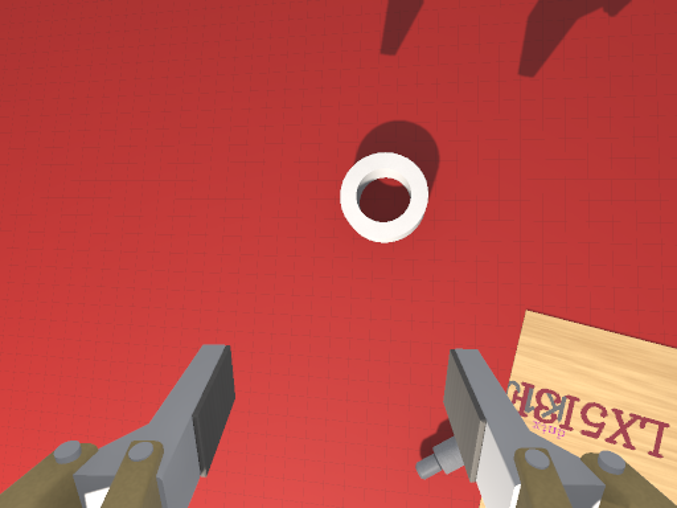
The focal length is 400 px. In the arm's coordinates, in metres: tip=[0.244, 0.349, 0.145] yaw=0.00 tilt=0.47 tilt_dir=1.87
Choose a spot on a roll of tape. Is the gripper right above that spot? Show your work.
Roll of tape: at (374, 172)
Where the gripper would land: (370, 333)
Error right in the picture ≈ 0.003 m
Error up in the picture ≈ 0.097 m
Picture right, in the arm's axes = (cos(yaw), sin(yaw)) = (cos(0.00), sin(0.00)) = (1.000, 0.000)
Picture up, in the arm's axes = (-sin(yaw), cos(yaw)) = (0.000, 1.000)
Move = error right × picture right + error up × picture up = 0.003 × (1.000, 0.000) + 0.097 × (0.000, 1.000) = (0.003, 0.097) m
New position = tip + move = (0.244, 0.349) + (0.003, 0.097) = (0.247, 0.446) m
Length of the move = √(0.003² + 0.097²) = 0.097 m
Lined up (within 0.02 m)? 0.097 ≥ 0.02, so no
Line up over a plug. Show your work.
Plug: at (440, 459)
Where the gripper would land: (370, 333)
Error right in the picture ≈ 0.041 m
Error up in the picture ≈ -0.065 m
Picture right, in the arm's axes = (cos(yaw), sin(yaw)) = (cos(0.00), sin(0.00)) = (1.000, 0.000)
Picture up, in the arm's axes = (-sin(yaw), cos(yaw)) = (0.000, 1.000)
Move = error right × picture right + error up × picture up = 0.041 × (1.000, 0.000) + (-0.065) × (0.000, 1.000) = (0.041, -0.065) m
New position = tip + move = (0.244, 0.349) + (0.041, -0.065) = (0.285, 0.284) m
Length of the move = √(0.041² + (-0.065)²) = 0.077 m
Lined up before moving (within 0.02 m)? 0.077 ≥ 0.02, so no
